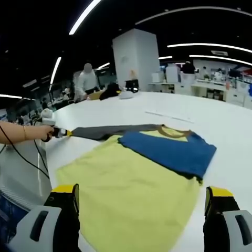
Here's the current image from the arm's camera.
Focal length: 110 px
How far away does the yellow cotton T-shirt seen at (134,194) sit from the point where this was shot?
20.0 cm.

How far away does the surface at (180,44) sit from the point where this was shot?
366.5 cm.

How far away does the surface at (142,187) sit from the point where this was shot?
21.5 cm.

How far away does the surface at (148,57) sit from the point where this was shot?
301.2 cm.

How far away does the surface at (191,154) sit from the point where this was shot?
26.1 cm.

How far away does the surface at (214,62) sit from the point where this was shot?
340.4 cm.

